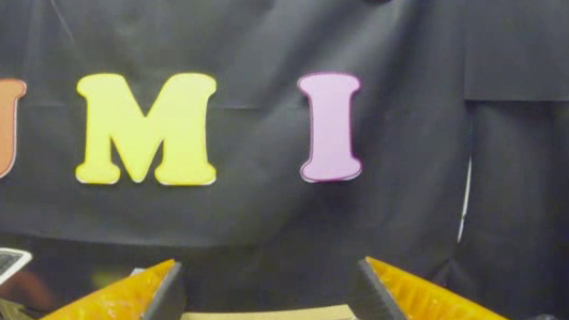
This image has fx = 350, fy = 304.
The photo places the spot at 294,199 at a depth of 34.1 inches.
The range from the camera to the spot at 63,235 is 29.3 inches.
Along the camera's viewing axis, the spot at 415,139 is 35.2 inches out.
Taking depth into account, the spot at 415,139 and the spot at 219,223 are 22.6 inches apart.
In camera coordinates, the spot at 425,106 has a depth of 34.8 inches.
